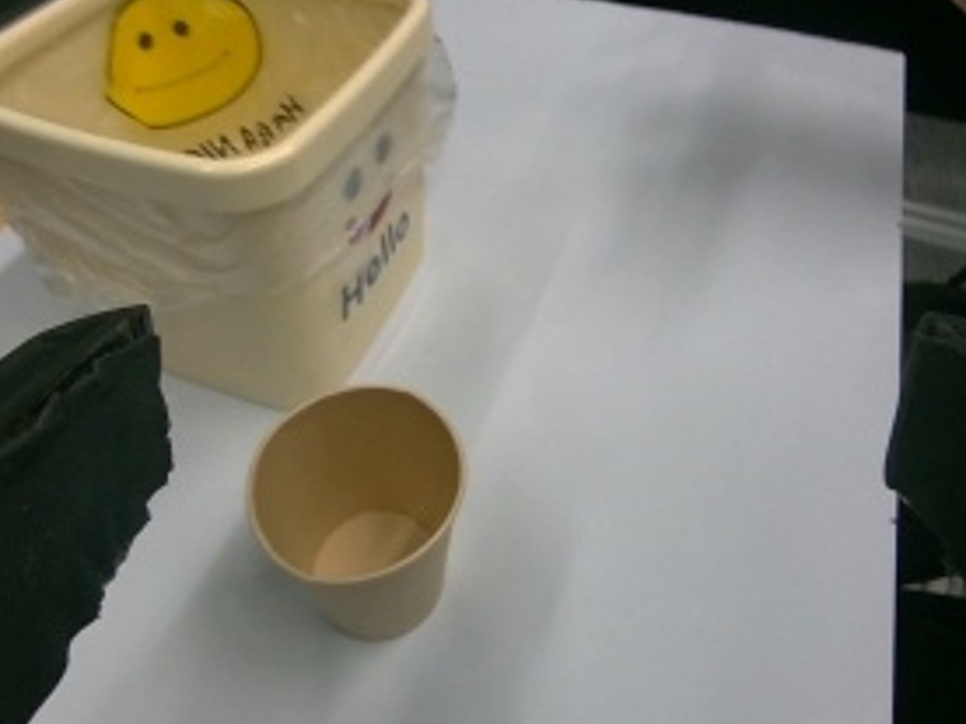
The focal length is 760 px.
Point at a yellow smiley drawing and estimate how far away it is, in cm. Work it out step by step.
Position in the image: (183, 36)
Edges: (110, 55), (260, 55)
Apparent span = 260 - 110 = 150 px
Actual span ≈ 7.4 cm
Depth = focal length * actual span / apparent span = 760 * 7.4 / 150 = 37.5 cm
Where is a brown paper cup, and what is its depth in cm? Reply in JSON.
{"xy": [358, 466], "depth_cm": 30.4}
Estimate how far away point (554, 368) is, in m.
0.38
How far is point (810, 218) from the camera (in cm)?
45.0
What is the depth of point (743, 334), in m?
0.39
